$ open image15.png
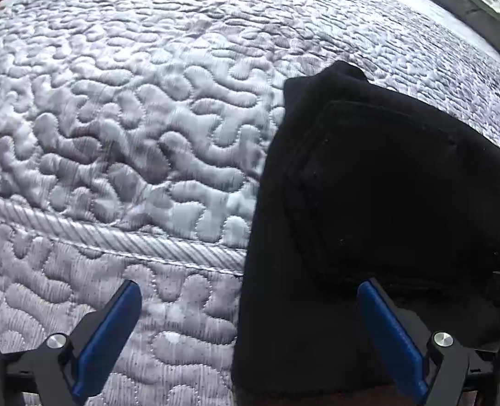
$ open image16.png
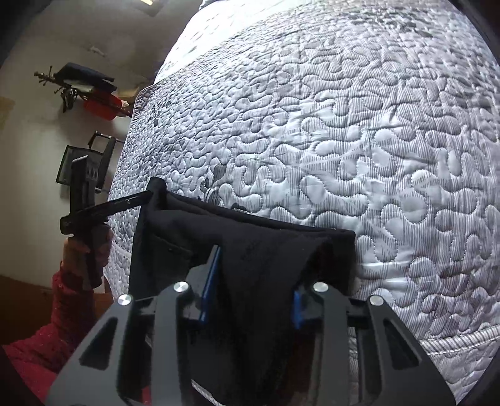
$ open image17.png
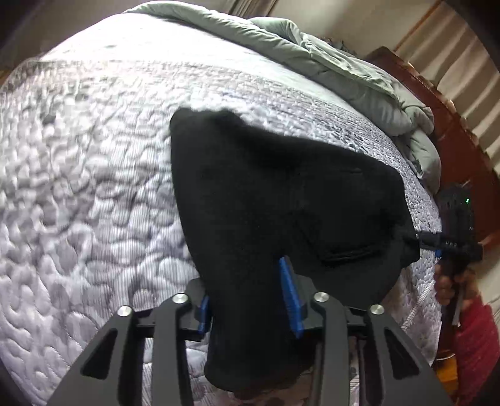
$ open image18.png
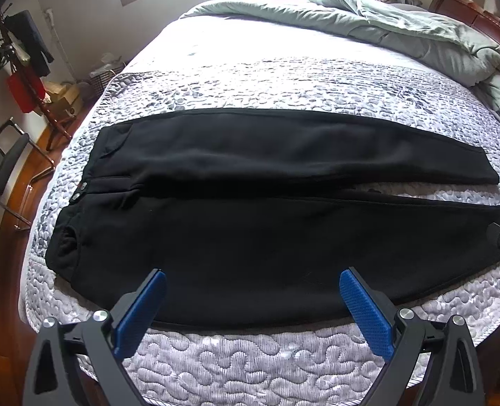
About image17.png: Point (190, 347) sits 9.9cm from the camera.
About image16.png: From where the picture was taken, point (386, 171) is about 12.4cm away.
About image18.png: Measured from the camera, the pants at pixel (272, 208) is 26.7cm away.
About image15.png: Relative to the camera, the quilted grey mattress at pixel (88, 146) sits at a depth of 15.9cm.
